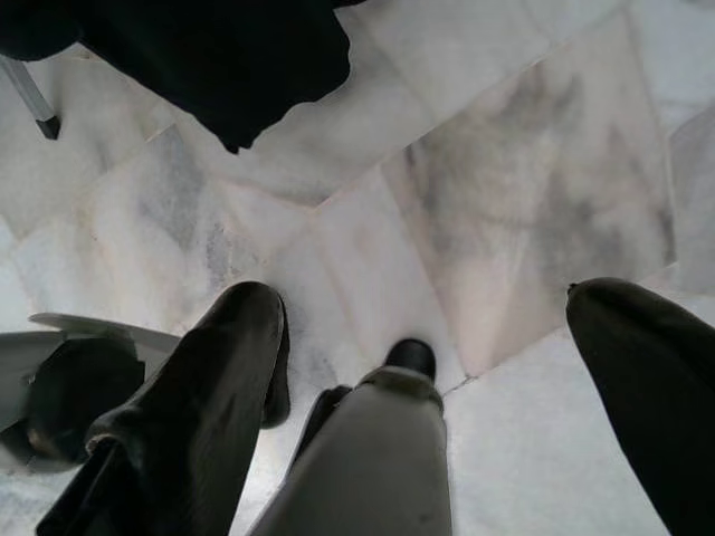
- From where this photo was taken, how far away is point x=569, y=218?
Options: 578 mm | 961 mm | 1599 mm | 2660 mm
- 578 mm
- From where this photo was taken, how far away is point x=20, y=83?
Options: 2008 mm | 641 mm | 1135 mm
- 641 mm
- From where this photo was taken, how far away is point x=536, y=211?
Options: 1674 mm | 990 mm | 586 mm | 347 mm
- 586 mm
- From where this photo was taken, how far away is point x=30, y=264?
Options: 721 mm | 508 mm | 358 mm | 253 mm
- 721 mm
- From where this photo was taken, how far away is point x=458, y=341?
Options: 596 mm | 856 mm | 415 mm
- 596 mm
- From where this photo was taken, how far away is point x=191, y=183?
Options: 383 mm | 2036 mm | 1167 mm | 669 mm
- 669 mm
